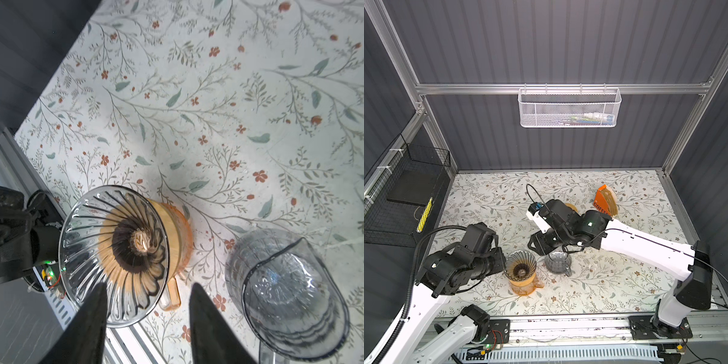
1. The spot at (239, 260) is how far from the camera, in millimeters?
251 millimeters
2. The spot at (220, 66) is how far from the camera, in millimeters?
330 millimeters
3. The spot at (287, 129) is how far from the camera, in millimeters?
299 millimeters
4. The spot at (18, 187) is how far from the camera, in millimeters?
405 millimeters
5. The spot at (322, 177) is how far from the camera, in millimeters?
284 millimeters
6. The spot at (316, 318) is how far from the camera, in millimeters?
269 millimeters
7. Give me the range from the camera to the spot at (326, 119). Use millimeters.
290 millimeters
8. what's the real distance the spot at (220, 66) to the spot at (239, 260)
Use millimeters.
266 millimeters
